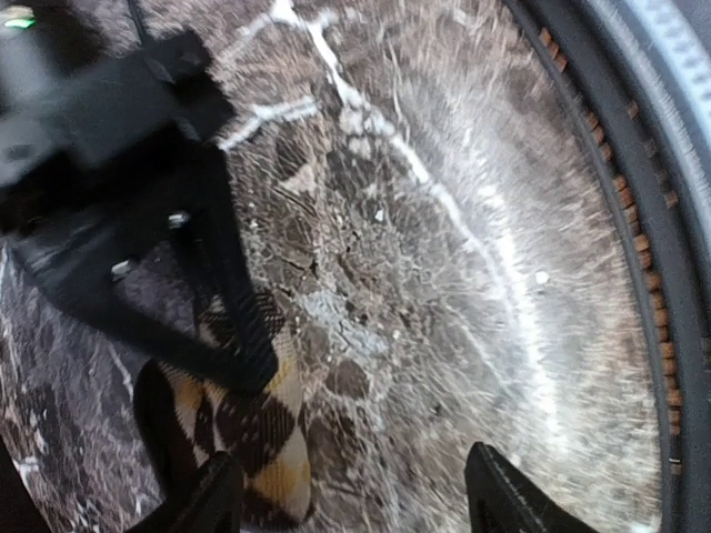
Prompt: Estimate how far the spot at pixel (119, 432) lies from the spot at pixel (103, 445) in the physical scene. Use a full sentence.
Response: From the spot at pixel (103, 445) to the spot at pixel (119, 432) it is 1.7 centimetres.

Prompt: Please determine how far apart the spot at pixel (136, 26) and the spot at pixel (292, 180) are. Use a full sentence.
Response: The distance from the spot at pixel (136, 26) to the spot at pixel (292, 180) is 16.9 centimetres.

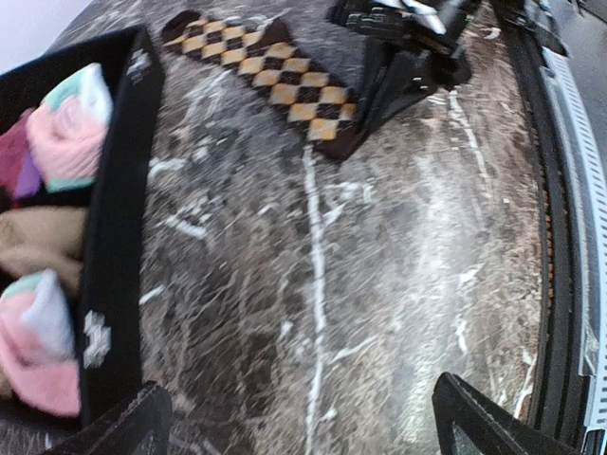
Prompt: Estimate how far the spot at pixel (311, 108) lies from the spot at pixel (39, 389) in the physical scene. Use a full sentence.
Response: From the spot at pixel (39, 389) to the spot at pixel (311, 108) it is 31.0 centimetres.

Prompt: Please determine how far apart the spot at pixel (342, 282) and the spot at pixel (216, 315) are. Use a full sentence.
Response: The distance from the spot at pixel (342, 282) to the spot at pixel (216, 315) is 9.7 centimetres.

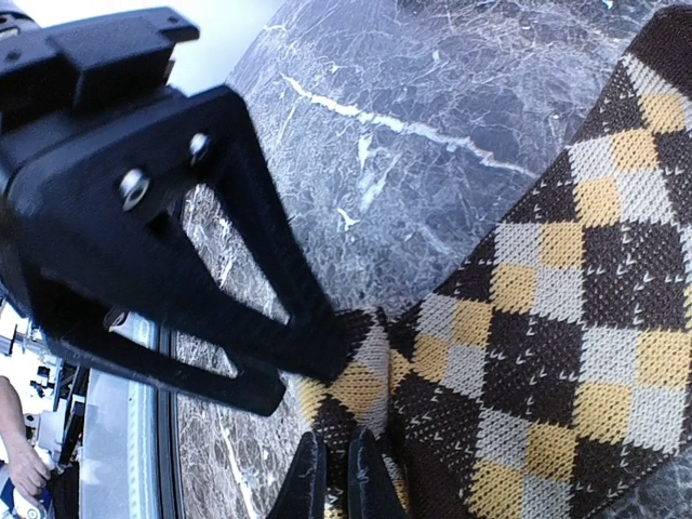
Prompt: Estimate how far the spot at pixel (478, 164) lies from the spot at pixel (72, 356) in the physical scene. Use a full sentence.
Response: From the spot at pixel (72, 356) to the spot at pixel (478, 164) it is 14.0 centimetres.

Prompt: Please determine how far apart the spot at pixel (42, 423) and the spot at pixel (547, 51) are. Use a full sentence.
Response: The distance from the spot at pixel (42, 423) to the spot at pixel (547, 51) is 110.2 centimetres.

